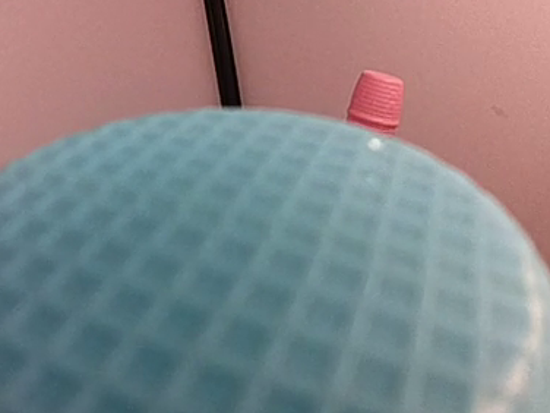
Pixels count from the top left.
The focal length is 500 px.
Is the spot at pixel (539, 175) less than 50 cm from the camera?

No

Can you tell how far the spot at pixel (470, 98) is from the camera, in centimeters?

76.4

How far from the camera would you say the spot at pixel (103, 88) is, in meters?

0.724

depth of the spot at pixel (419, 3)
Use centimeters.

76.3

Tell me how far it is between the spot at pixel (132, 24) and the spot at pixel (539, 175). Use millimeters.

700

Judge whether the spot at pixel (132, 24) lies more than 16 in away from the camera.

Yes

